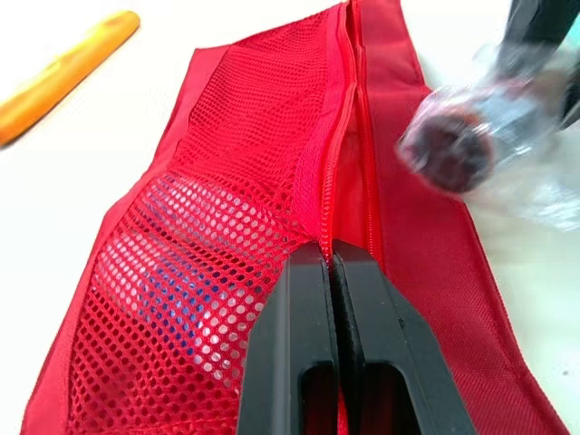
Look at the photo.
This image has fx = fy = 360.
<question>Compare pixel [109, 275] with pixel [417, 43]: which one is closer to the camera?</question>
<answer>pixel [109, 275]</answer>
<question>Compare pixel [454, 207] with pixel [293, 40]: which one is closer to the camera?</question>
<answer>pixel [454, 207]</answer>
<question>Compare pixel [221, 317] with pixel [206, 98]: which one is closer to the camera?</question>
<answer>pixel [221, 317]</answer>
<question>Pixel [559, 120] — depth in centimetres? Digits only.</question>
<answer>12</answer>
